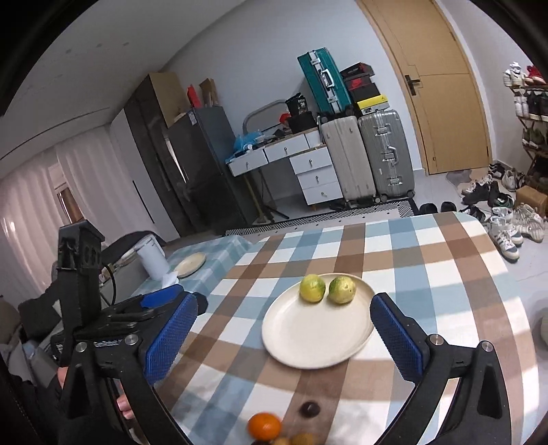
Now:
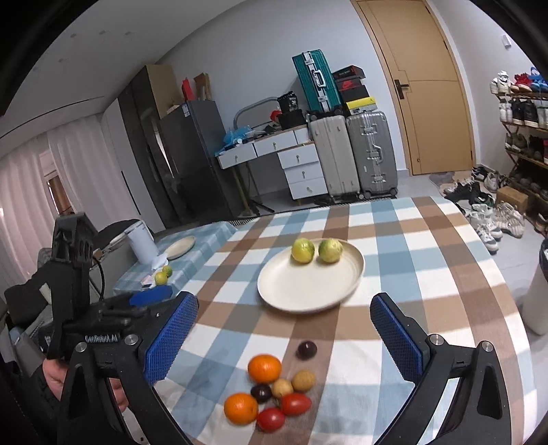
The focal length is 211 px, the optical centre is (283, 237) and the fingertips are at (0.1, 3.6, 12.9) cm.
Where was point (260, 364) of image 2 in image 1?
[261, 423]
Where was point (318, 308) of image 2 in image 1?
[325, 365]
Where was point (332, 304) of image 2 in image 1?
[341, 359]
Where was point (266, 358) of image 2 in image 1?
[267, 418]
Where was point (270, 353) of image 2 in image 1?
[271, 411]
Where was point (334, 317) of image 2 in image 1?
[342, 371]
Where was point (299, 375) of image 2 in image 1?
[299, 437]
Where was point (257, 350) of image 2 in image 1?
[260, 404]
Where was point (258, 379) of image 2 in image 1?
[258, 436]
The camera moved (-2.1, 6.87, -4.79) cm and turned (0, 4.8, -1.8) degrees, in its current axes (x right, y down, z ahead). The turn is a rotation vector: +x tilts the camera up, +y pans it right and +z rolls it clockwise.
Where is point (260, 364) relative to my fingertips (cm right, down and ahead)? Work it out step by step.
Same point in image 1: (261, 423)
Lens distortion: too large to triangulate
Depth ≈ 21.8 cm
Right of the camera ≈ -2.7 cm
Down from the camera ≈ 15.2 cm
Offset = (right, down, depth) - fingertips = (-2.7, 15.2, 21.8) - (0.1, 3.6, 12.9) = (-2.8, 11.6, 8.9) cm
Between the fingers? no
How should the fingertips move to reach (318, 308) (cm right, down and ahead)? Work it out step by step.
Same point in image 1: (325, 365)
Lens distortion: too large to triangulate
Depth ≈ 29.0 cm
Right of the camera ≈ 5.1 cm
Down from the camera ≈ 10.4 cm
Offset = (right, down, depth) - fingertips = (5.1, 10.4, 29.0) - (0.1, 3.6, 12.9) = (5.0, 6.8, 16.1) cm
Between the fingers? no
